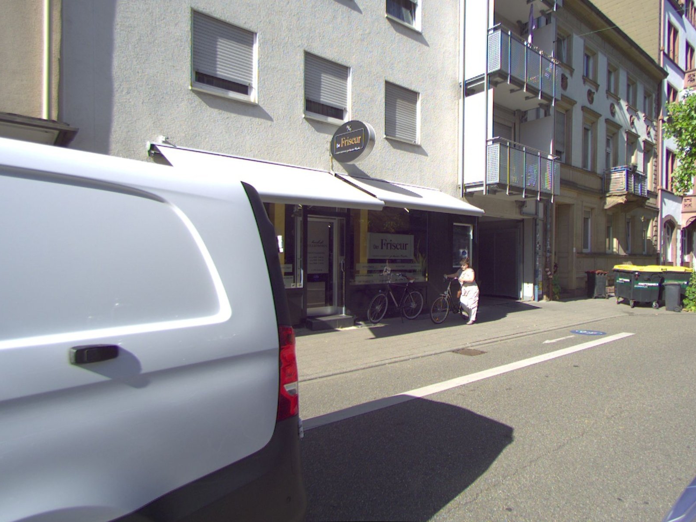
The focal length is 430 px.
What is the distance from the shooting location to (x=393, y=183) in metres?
9.84

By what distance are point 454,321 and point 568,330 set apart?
248cm

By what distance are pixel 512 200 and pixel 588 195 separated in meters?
5.48

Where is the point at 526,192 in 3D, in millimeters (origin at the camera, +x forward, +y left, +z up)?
(12152, -5151, 1888)

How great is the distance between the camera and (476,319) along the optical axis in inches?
411

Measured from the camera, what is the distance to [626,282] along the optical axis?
46.7ft

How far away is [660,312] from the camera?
1275 cm

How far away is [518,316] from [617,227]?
11.4 m

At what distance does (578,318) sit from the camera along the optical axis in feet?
36.8

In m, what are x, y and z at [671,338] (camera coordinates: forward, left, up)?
(8.19, -6.37, -1.47)

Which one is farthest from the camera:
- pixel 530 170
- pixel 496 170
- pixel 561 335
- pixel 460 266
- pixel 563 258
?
pixel 563 258

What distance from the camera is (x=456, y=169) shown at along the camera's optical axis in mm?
11862

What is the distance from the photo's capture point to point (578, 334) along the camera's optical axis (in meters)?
8.91

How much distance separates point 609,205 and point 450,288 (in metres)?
11.8

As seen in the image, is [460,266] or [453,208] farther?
[460,266]

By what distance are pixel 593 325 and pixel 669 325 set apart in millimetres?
1759

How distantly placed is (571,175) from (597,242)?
11.1 feet

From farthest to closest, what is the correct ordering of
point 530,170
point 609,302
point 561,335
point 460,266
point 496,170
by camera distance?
point 609,302 > point 530,170 > point 496,170 > point 460,266 > point 561,335

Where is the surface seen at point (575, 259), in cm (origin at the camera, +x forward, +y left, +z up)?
(1612, -876, 3)

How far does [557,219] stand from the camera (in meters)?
16.6

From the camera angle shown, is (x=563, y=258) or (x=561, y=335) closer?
(x=561, y=335)

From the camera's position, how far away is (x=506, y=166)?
1093 cm

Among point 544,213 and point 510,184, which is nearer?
point 510,184
